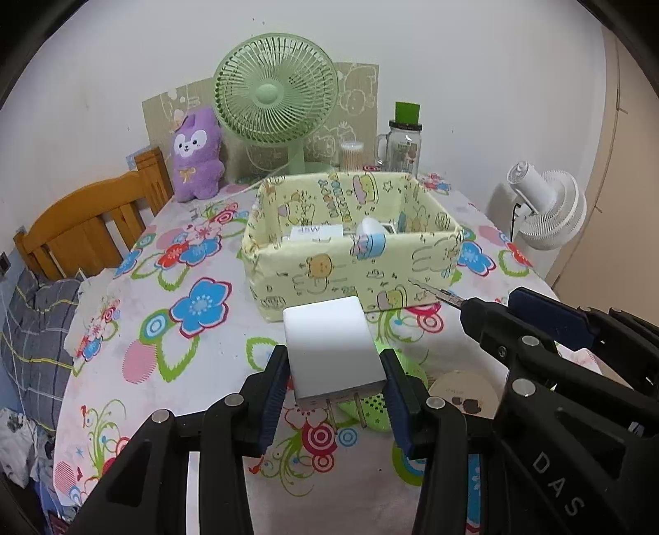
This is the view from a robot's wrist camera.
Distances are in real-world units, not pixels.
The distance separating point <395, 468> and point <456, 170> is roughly 772 mm.
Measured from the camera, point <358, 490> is 144 mm away.
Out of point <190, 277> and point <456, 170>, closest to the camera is point <190, 277>.
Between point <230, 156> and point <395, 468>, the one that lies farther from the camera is point <230, 156>.
